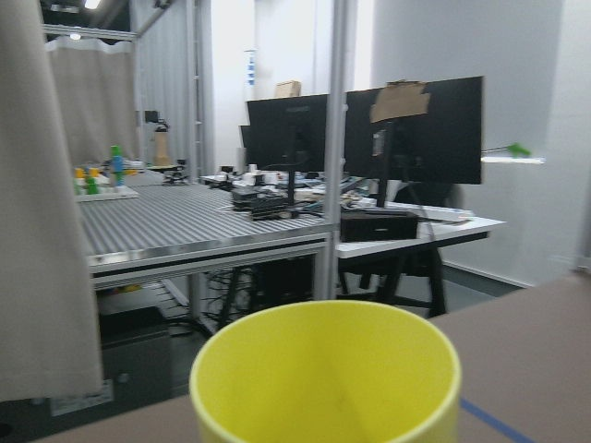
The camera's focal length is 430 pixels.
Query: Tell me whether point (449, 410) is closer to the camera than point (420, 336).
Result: Yes
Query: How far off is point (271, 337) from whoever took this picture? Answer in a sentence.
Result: By my estimate, point (271, 337) is 5.6 inches from the camera.
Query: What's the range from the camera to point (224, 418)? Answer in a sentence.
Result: Along the camera's viewing axis, point (224, 418) is 5.1 inches out.
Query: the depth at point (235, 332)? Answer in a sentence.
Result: The image puts point (235, 332) at a depth of 5.3 inches.
